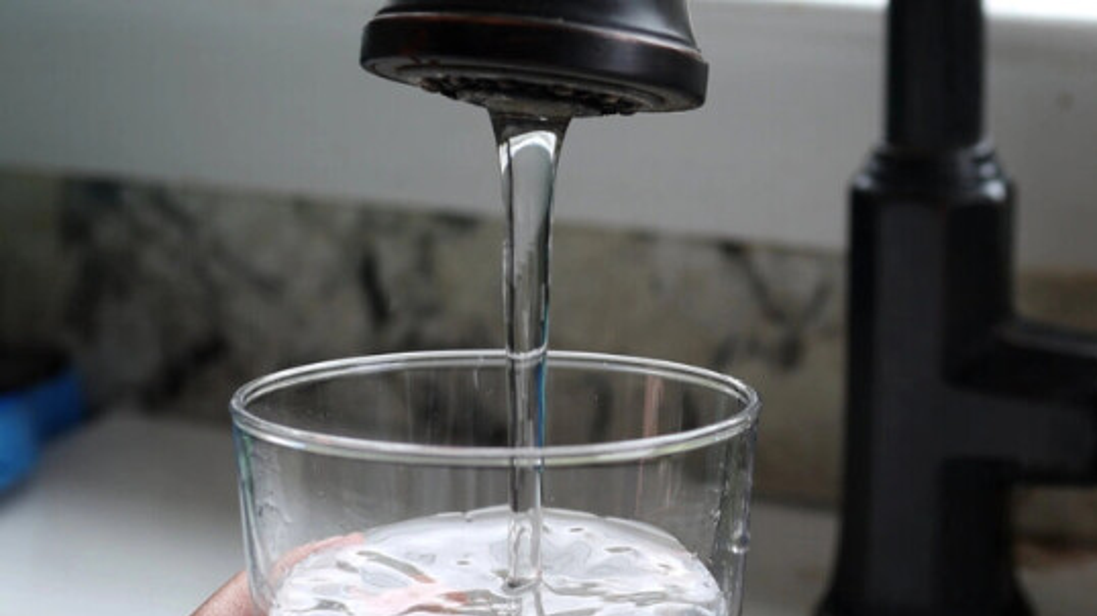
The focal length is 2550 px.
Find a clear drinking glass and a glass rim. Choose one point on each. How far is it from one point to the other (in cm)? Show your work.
Clear drinking glass: at (443, 555), depth ~ 44.1 cm
Glass rim: at (488, 451), depth ~ 40.5 cm
Gap in the image plane ~ 2.2 cm
Depth gap = 44.1 - 40.5 = 3.6 cm
Total distance = sqrt(gap in the image plane**2 + depth gap**2) = sqrt(2.2**2 + 3.6**2) = 4.2 cm
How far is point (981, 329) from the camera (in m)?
0.63
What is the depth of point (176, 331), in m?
0.83
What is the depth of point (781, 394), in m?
0.76
